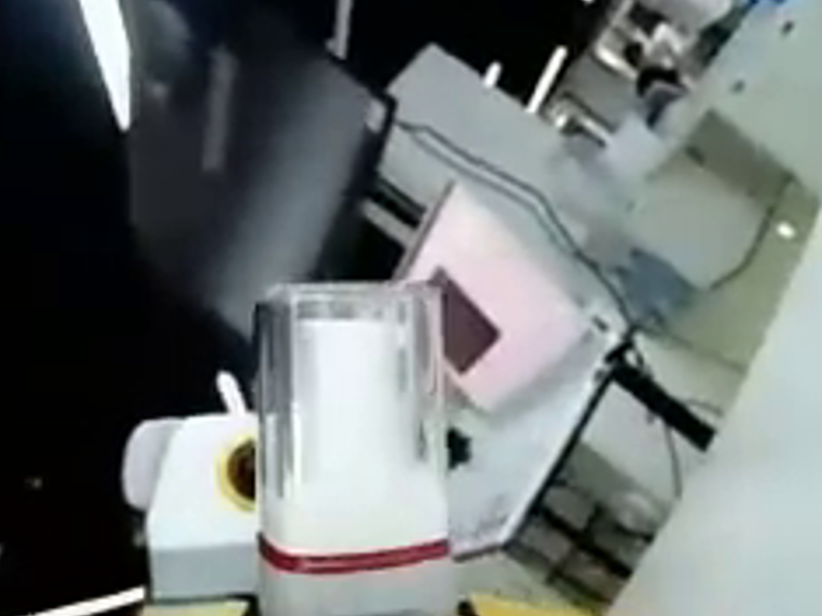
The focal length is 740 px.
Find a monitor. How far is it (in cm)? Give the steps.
Location: (512, 316)
Opposite edges: (421, 236), (538, 376)
Size in pixels = sqrt((538 - 421)**2 + (376 - 236)**2) = 182 px
Actual size ~ 22.0 cm
Distance from the camera = focal length * actual size / size in pixels = 740 * 22.0 / 182 = 89.5 cm
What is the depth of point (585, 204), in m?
3.94
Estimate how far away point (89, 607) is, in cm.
422.1
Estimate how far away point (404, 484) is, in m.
0.10
